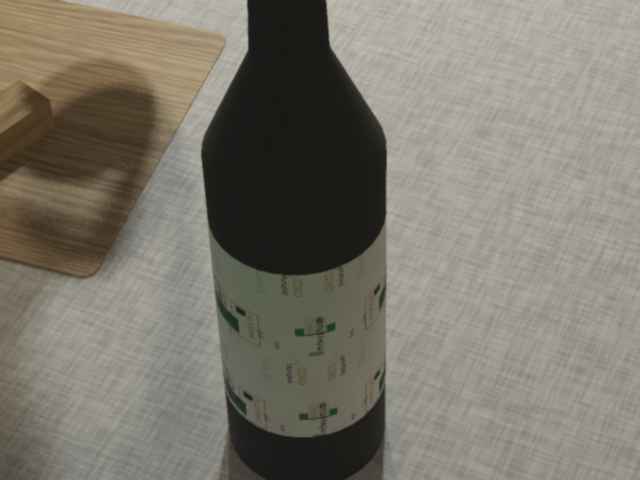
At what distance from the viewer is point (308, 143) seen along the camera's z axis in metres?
0.69

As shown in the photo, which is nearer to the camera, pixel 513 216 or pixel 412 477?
pixel 412 477

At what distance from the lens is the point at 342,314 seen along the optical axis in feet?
2.46

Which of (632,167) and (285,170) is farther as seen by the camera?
(632,167)

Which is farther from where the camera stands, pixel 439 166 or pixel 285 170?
pixel 439 166

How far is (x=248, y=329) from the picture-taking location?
2.490 feet

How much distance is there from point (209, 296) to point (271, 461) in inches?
4.86

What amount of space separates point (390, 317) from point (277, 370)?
14.5 cm

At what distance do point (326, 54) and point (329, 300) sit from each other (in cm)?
11.4

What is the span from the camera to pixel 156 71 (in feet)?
3.40

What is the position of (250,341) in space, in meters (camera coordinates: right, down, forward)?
(-0.030, 0.044, 0.764)

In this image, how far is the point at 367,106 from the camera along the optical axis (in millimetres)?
715

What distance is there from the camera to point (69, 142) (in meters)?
1.00

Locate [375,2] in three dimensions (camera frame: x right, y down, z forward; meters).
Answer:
(0.034, -0.144, 1.075)

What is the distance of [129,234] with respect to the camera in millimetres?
948

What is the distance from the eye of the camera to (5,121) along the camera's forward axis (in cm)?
97.8

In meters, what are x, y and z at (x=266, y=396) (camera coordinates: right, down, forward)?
(-0.024, 0.070, 0.788)

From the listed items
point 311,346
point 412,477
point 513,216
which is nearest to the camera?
point 311,346

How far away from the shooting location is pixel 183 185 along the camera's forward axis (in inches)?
38.27

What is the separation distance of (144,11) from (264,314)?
0.38m

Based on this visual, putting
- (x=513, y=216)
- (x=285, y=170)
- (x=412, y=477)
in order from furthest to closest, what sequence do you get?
1. (x=513, y=216)
2. (x=412, y=477)
3. (x=285, y=170)

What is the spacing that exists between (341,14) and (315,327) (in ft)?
1.19

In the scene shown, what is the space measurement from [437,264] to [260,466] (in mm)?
161
